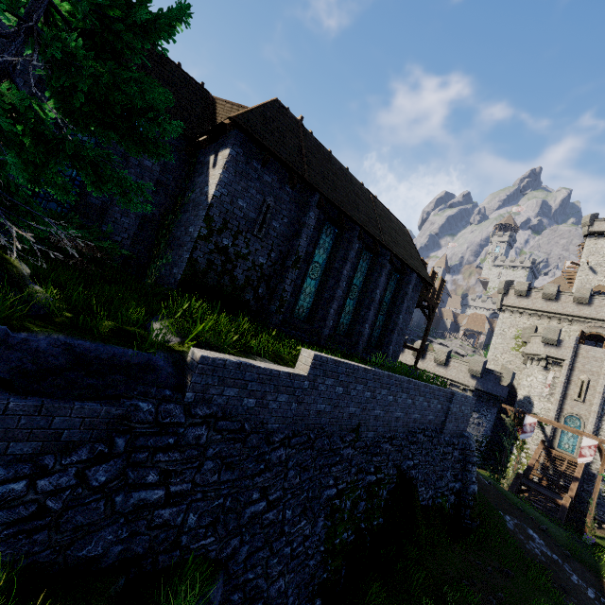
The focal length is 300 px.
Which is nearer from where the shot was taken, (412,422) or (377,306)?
(412,422)

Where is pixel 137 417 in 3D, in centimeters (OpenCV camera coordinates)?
(-280, 195, 513)

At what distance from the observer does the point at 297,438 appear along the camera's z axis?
784 cm

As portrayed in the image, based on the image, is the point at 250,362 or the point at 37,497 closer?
the point at 37,497

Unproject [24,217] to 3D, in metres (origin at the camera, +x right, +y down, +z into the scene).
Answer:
(-4.60, -1.40, 5.00)

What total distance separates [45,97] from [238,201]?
637 centimetres

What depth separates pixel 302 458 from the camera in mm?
8016

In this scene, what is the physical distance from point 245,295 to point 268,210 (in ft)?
11.0

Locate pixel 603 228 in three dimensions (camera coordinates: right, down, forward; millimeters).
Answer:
(44540, -10978, 44750)

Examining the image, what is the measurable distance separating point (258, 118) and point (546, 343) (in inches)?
1528

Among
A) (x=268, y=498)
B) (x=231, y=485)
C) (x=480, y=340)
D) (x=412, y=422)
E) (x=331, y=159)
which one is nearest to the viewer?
(x=231, y=485)

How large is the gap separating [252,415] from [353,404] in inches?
146

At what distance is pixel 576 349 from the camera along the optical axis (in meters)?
32.5

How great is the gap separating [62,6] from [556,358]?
43.9m

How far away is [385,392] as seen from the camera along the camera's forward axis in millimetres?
10477

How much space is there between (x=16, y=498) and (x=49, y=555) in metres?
1.00

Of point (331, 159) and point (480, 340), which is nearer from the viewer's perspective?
point (331, 159)

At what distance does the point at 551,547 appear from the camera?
16.8m

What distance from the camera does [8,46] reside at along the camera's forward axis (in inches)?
166

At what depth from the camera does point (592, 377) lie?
31.1m

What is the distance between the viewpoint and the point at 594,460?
29.3 metres

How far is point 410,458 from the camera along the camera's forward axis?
12.2 meters

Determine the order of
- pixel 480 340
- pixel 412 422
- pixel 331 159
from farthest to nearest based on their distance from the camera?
pixel 480 340
pixel 331 159
pixel 412 422
